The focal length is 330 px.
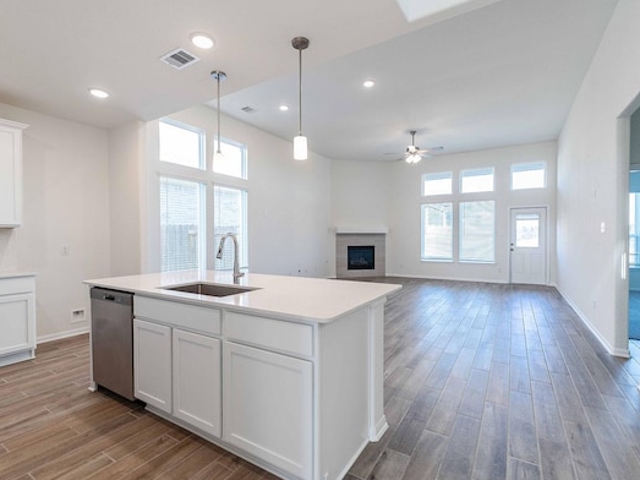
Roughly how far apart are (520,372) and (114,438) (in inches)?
126

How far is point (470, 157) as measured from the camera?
836 cm

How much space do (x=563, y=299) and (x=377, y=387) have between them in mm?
5701

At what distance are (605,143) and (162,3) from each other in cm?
443

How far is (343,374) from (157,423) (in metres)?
1.42

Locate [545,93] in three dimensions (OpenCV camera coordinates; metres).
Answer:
(3.38, -2.20, 4.92)

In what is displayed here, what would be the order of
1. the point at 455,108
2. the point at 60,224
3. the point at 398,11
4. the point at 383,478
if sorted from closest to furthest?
the point at 383,478, the point at 398,11, the point at 60,224, the point at 455,108

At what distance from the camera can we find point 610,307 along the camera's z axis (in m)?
3.42

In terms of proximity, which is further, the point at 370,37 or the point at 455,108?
the point at 455,108

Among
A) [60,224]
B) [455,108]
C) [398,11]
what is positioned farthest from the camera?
[455,108]

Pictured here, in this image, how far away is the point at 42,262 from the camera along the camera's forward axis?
154 inches

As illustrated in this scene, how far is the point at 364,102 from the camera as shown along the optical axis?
5123mm

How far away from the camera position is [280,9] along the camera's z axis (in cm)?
214

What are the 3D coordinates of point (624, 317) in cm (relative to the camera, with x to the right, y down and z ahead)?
(303, 77, 326)

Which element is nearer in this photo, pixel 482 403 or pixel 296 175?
pixel 482 403

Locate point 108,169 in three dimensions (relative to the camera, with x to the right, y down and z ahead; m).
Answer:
(-2.94, -0.98, 4.50)

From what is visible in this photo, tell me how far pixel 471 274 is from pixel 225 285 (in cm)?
754

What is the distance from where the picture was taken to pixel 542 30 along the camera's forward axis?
3.36 m

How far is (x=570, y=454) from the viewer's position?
72.3 inches

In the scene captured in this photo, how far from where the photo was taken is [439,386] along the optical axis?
8.82 feet

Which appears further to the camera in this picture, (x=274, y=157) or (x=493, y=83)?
(x=274, y=157)

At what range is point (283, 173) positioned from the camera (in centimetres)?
721

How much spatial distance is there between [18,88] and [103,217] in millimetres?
1712
